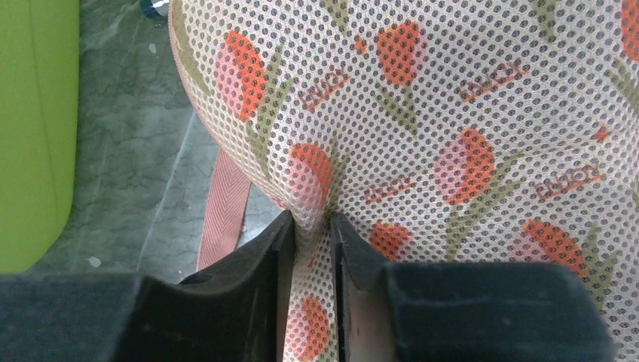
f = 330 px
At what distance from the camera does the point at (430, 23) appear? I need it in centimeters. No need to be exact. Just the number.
11
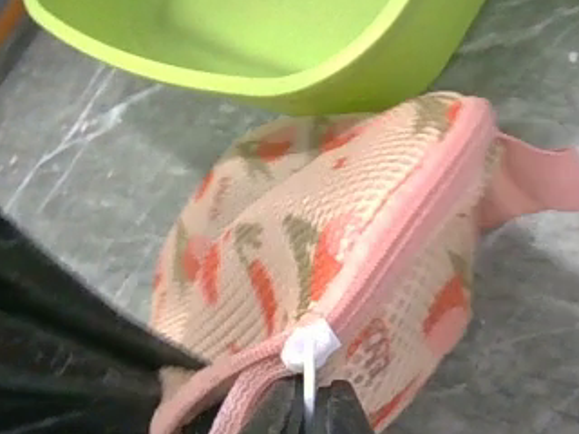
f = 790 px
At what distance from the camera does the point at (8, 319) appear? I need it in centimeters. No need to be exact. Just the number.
17
